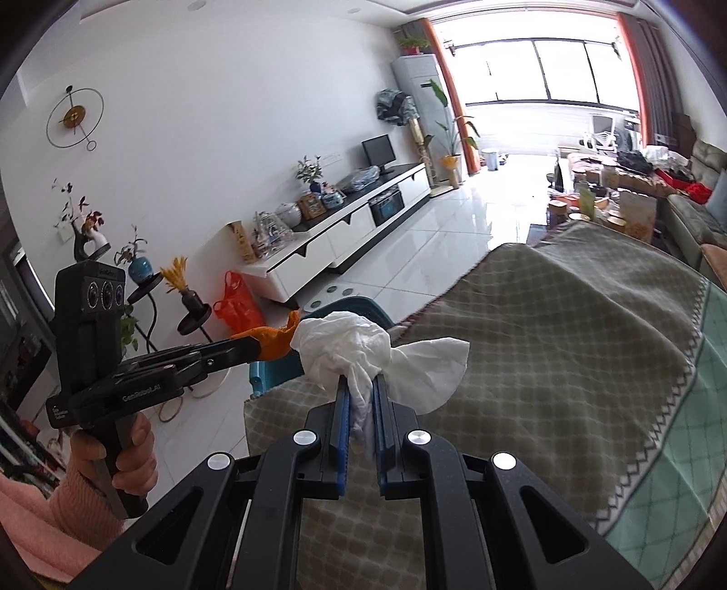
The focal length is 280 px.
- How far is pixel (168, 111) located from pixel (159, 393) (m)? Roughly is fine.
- Approx. 1.9 m
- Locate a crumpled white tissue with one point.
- (359, 345)
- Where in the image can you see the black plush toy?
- No black plush toy in view
